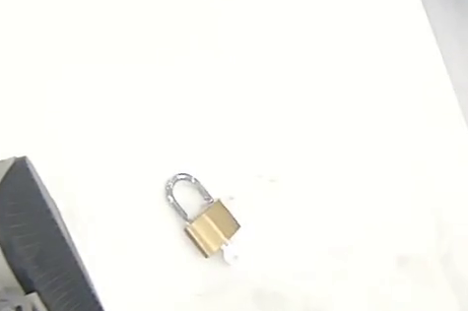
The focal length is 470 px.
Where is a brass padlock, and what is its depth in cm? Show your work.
Location: (213, 224)
Edges: (172, 177), (225, 244)
Span in pixels = √((225 - 172)² + (244 - 177)²) = 85 px
True span ≈ 7.8 cm
Distance from the camera = focal length × true span / span in pixels = 470 × 7.8 / 85 = 43.1 cm
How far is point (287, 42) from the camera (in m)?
0.567
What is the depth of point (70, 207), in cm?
36.3
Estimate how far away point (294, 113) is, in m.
0.538
